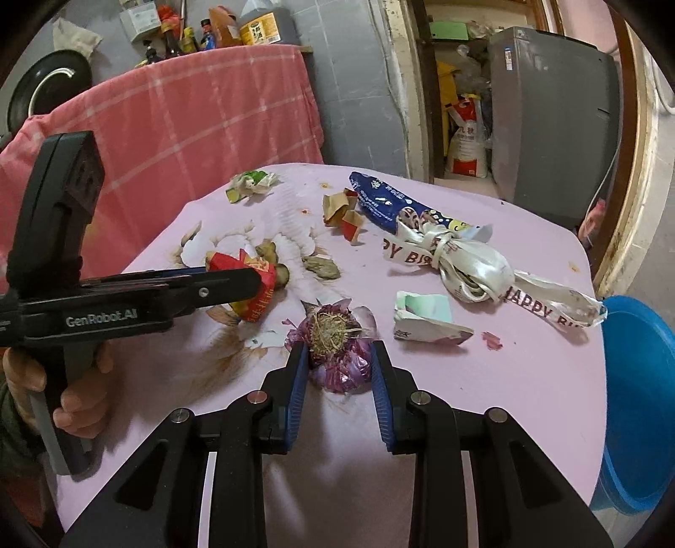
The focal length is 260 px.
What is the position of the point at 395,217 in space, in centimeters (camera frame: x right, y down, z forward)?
(5.4, -5.7, 22.5)

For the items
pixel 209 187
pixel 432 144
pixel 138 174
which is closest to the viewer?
pixel 138 174

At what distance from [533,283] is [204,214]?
0.994ft

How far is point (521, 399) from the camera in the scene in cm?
9.8

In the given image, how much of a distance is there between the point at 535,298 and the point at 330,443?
14.7 cm

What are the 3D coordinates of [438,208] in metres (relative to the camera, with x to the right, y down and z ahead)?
(0.100, -0.070, 0.230)

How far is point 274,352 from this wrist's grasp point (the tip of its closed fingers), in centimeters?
3.4

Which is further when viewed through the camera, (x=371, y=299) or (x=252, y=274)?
(x=371, y=299)

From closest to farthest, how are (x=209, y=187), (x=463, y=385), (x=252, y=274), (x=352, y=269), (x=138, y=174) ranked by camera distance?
(x=463, y=385) → (x=252, y=274) → (x=352, y=269) → (x=138, y=174) → (x=209, y=187)

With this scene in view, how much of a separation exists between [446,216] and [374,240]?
0.071 m

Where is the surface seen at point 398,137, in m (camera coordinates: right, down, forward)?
(0.161, -0.367, 0.574)

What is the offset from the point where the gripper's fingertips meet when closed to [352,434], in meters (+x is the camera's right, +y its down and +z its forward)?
(0.007, 0.031, -0.029)

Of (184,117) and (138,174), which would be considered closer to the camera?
(138,174)

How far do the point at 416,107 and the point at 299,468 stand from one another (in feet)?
2.250

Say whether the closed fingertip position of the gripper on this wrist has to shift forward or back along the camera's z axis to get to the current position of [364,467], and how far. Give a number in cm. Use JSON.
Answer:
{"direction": "back", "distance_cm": 4.0}

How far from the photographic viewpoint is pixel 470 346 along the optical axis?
0.126 metres

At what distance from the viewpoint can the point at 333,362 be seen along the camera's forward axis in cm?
11.0

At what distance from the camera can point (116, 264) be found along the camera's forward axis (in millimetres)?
232

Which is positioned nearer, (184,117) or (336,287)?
(336,287)

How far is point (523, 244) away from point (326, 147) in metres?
0.621

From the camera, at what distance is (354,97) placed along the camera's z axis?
53.3 cm

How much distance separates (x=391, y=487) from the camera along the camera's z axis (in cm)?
8.2

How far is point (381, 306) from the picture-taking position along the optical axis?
156 millimetres

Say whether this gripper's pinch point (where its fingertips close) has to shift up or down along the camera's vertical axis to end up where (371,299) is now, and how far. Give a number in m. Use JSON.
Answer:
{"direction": "up", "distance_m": 0.025}

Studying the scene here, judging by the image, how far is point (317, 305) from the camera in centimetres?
15.2

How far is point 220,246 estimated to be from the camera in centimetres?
21.4

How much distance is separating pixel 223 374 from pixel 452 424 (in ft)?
0.389
